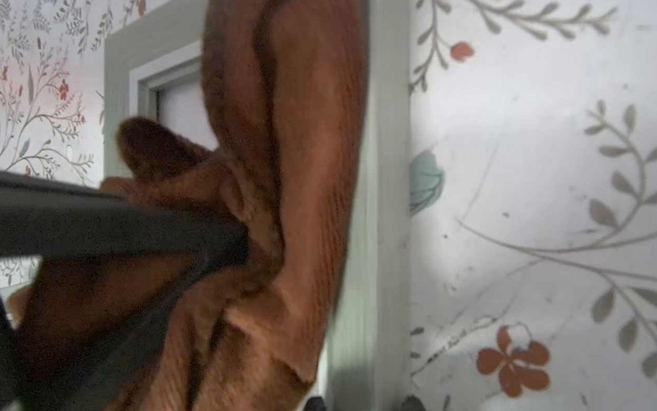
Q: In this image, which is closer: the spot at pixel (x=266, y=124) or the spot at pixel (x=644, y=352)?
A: The spot at pixel (x=644, y=352), it seems.
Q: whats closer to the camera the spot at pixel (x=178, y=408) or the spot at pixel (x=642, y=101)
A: It's the spot at pixel (x=642, y=101).
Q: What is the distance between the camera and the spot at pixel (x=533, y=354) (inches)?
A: Roughly 3.2 in.
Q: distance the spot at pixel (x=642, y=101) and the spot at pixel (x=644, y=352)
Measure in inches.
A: roughly 2.0 in
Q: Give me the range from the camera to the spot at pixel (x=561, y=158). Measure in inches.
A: 3.1 in or so.
